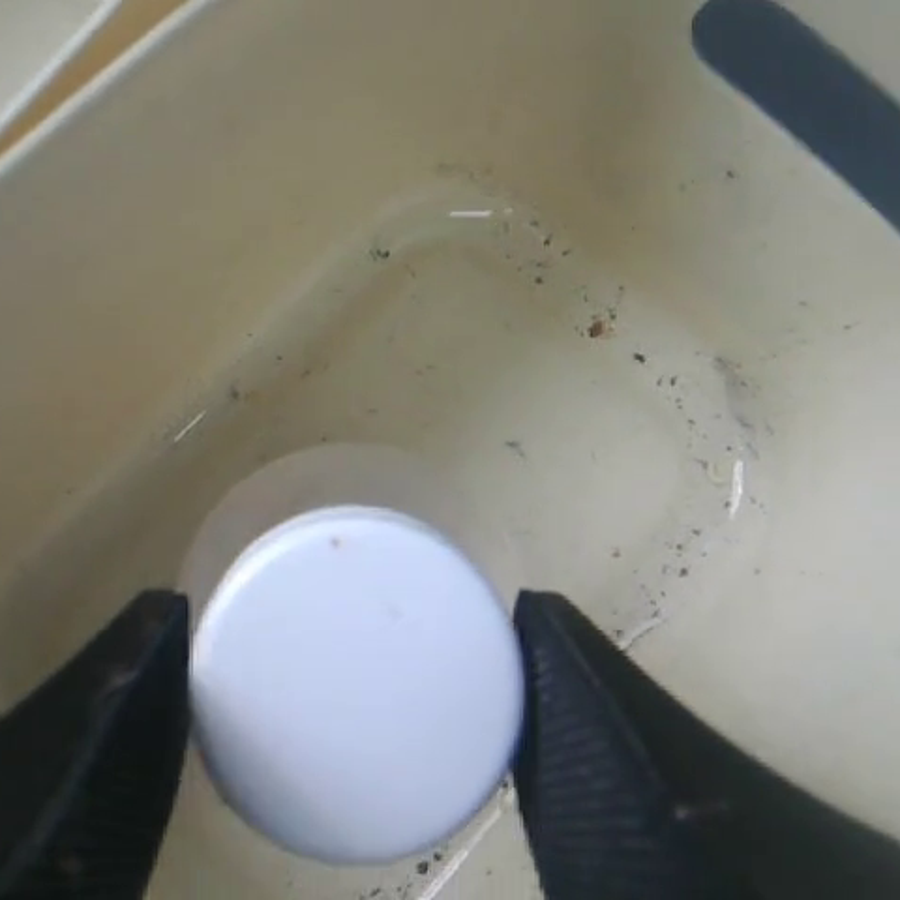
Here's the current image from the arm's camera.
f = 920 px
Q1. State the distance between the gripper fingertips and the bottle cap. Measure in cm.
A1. 1.8 centimetres

